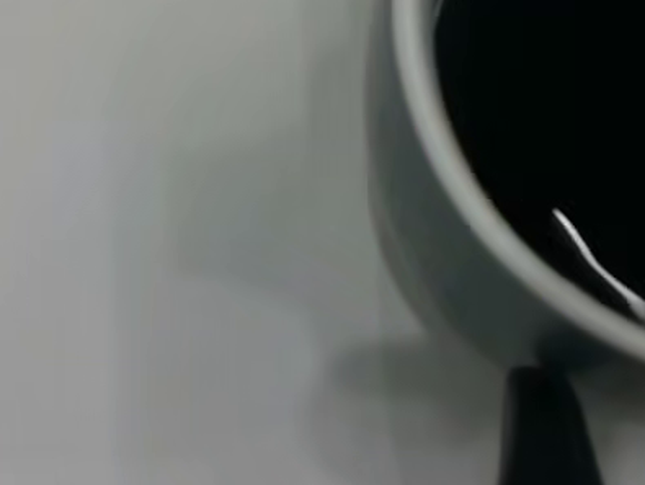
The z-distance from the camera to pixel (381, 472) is 0.183 m.
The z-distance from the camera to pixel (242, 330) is 0.192 m.
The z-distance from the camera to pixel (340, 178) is 0.190 m.
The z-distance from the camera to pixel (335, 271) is 0.188 m.
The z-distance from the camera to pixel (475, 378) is 0.181 m.
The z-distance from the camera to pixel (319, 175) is 0.191 m.
